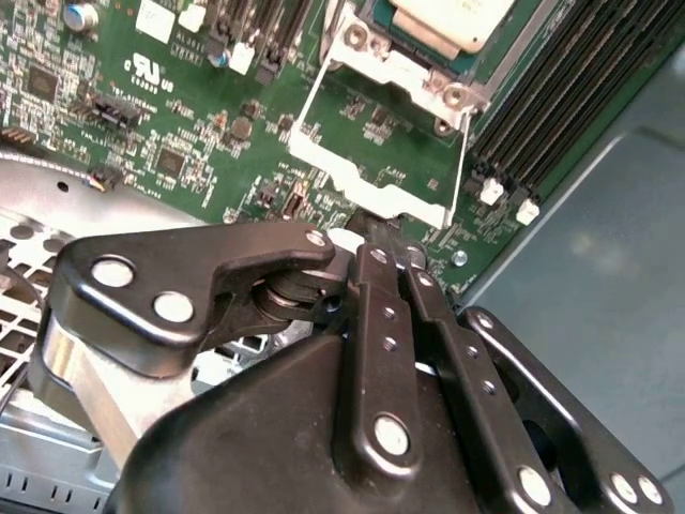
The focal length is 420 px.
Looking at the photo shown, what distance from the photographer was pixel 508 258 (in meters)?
0.21

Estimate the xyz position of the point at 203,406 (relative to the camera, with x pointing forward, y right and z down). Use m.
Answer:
(0.059, -0.019, 0.021)

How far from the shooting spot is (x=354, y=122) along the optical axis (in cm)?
18.4

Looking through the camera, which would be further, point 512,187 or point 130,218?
point 130,218

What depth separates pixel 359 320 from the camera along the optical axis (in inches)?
3.40

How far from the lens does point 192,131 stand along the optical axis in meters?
0.19

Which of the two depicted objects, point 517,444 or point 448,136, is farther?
point 448,136

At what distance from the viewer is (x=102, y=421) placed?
0.07 metres

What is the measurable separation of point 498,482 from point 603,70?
172mm

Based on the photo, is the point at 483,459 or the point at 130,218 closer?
the point at 483,459

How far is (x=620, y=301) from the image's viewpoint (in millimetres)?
145

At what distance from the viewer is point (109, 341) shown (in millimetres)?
66

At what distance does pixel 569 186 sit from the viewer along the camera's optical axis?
19.2 cm

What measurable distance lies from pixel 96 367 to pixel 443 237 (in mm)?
175

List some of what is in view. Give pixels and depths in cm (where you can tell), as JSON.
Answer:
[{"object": "cpu cover", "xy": [353, 177]}, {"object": "grey case wall", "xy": [610, 246], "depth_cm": 15.9}]

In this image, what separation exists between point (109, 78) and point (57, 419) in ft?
0.46

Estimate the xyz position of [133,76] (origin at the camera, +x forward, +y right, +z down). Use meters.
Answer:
(0.175, -0.087, -0.074)

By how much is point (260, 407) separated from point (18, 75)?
0.633 ft
